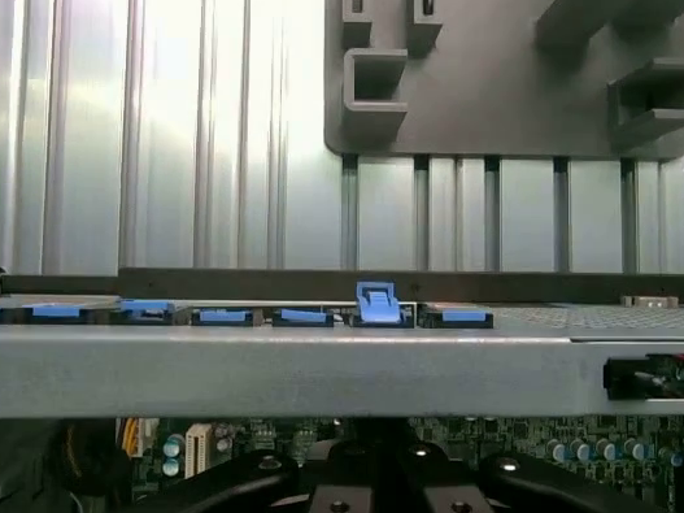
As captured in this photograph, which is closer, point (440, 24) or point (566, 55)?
point (440, 24)

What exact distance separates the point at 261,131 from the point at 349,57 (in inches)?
2.65

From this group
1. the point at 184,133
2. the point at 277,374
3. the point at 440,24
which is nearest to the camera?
the point at 277,374

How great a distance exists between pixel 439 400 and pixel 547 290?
0.182 metres

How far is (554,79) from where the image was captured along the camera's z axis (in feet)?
0.926

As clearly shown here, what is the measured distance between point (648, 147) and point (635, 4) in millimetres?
77

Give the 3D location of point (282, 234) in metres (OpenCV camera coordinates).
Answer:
(-0.032, -0.012, 0.277)

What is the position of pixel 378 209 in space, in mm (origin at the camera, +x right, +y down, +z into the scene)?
(20, -26, 280)

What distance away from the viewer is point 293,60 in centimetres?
28.1

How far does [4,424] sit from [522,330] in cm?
16.1

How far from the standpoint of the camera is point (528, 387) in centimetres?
10.8

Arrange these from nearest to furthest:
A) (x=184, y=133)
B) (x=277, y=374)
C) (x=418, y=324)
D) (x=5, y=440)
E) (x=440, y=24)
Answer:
(x=277, y=374), (x=418, y=324), (x=5, y=440), (x=440, y=24), (x=184, y=133)

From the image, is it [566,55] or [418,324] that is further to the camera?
[566,55]

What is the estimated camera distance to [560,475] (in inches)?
3.80

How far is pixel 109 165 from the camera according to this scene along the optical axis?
27.3 centimetres

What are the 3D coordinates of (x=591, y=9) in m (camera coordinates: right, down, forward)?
(0.122, -0.121, 0.245)

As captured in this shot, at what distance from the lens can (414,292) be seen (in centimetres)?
26.2

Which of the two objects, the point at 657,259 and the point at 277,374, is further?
the point at 657,259

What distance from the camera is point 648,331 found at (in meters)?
0.127

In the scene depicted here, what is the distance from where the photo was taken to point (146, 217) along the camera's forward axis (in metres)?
0.273

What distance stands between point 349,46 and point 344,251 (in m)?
0.111

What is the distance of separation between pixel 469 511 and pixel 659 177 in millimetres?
275

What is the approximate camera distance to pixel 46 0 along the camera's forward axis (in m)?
0.275
